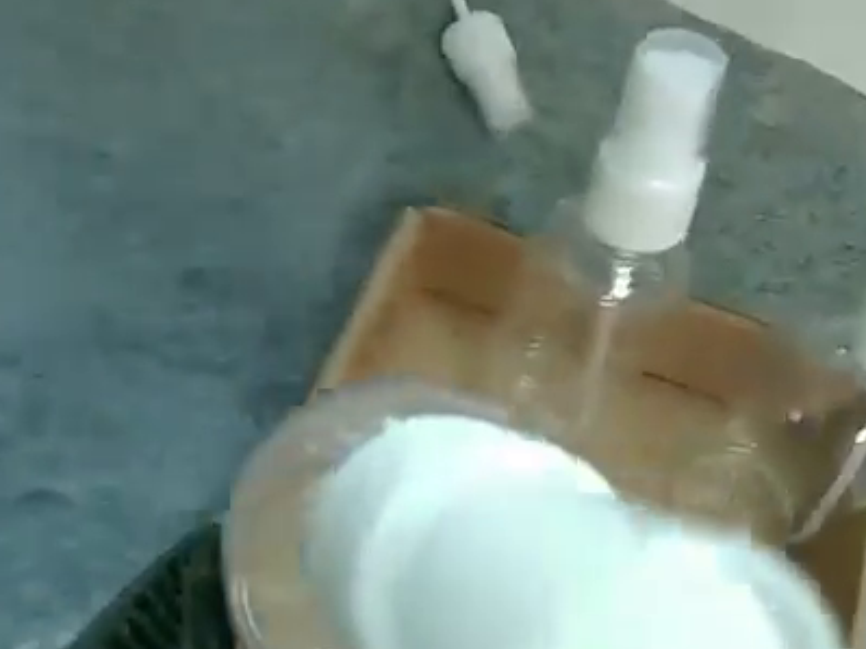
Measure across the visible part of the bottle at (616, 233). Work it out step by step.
Physical size ≈ 3.5 cm
Endpoints: (560, 202), (689, 274)
Apparent size = sqrt((689 - 560)^2 + (274 - 202)^2) = 148 px
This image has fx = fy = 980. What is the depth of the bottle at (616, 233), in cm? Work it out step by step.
Distance from the camera = focal length * physical size / apparent size = 980 * 3.5 / 148 = 23.2 cm
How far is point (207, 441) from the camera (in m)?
0.294
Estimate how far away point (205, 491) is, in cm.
28.7
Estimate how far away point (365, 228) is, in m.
0.332
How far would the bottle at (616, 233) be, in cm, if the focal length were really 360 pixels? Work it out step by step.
Distance from the camera = focal length * physical size / apparent size = 360 * 3.5 / 148 = 8.5 cm
